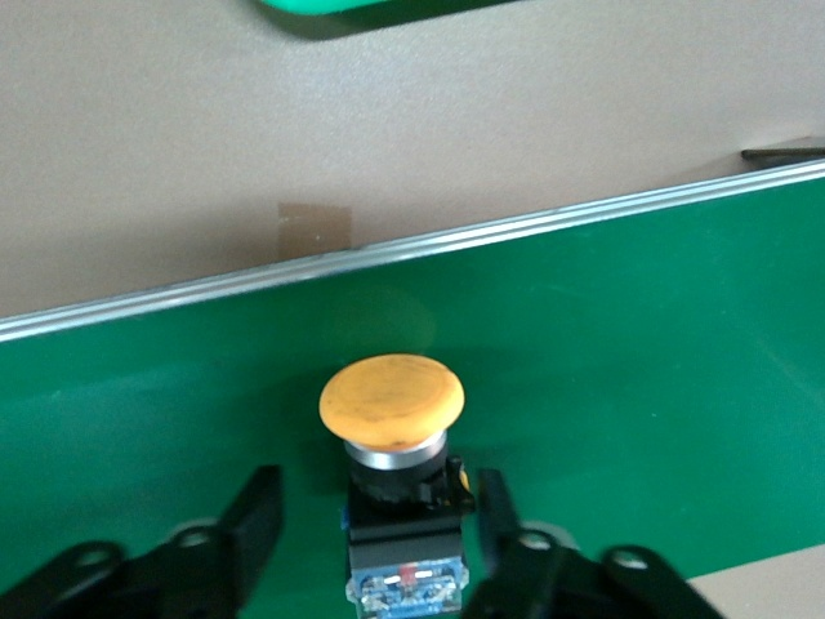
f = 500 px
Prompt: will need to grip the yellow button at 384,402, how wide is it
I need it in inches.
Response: Approx. 1.5 inches

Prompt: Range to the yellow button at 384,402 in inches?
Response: Approx. 5.2 inches

